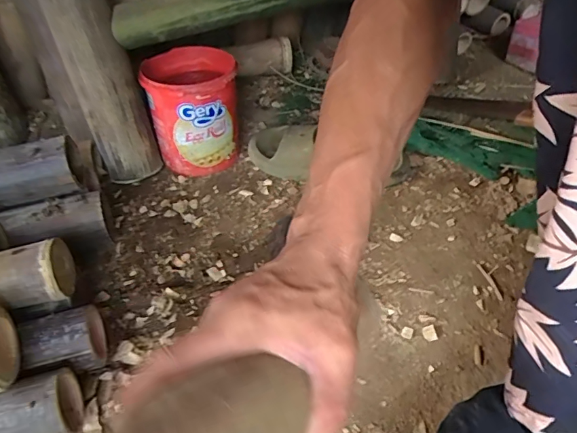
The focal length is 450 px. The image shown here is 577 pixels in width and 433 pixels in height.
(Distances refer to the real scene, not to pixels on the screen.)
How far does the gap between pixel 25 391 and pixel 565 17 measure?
47.2 centimetres

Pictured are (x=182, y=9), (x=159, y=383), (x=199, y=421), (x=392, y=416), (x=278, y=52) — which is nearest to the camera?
(x=199, y=421)

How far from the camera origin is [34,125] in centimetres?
81.4

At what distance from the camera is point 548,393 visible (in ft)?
0.92

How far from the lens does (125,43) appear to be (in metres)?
0.62

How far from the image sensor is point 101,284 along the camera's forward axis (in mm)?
584

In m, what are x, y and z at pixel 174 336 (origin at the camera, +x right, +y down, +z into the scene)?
(-0.132, 0.140, 0.527)

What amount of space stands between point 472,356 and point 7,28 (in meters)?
0.85

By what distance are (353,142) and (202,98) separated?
39.2 centimetres

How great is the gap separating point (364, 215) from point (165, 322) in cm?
35.2

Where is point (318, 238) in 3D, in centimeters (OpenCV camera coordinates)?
(1.9, 1.4, 27.7)

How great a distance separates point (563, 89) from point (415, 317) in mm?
367

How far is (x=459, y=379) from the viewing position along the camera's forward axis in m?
0.47

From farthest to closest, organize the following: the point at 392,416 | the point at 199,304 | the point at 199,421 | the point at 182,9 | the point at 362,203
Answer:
the point at 182,9
the point at 199,304
the point at 392,416
the point at 362,203
the point at 199,421

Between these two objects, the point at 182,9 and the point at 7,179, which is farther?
the point at 182,9

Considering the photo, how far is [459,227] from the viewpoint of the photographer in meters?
0.63

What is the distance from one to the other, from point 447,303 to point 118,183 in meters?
0.50

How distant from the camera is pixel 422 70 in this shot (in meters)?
0.31

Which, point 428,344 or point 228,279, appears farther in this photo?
point 228,279

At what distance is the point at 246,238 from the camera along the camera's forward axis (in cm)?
62.5

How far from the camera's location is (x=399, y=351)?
498mm

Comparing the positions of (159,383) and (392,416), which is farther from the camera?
(392,416)

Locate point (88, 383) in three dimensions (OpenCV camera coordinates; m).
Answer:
(-0.212, 0.177, 0.480)
